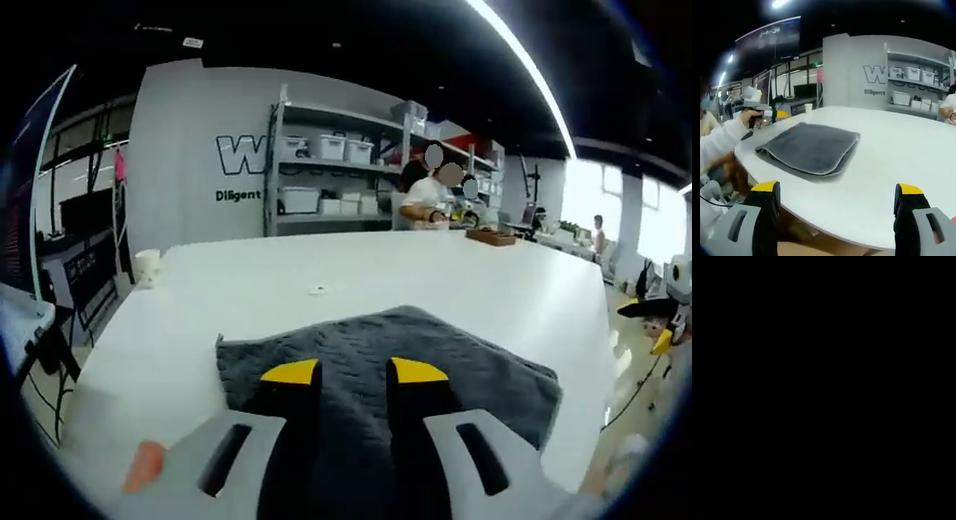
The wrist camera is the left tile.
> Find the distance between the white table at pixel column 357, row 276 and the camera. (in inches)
23.3 in.
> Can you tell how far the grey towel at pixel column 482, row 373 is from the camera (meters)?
The grey towel at pixel column 482, row 373 sits about 0.234 m away.
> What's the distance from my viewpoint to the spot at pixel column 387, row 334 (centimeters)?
32.0 cm or so.
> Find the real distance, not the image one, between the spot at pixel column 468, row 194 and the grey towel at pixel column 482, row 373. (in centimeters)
264.0 cm
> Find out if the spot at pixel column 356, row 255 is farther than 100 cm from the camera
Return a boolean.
False
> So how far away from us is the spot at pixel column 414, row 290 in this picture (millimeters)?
It's roughly 519 mm from the lens.
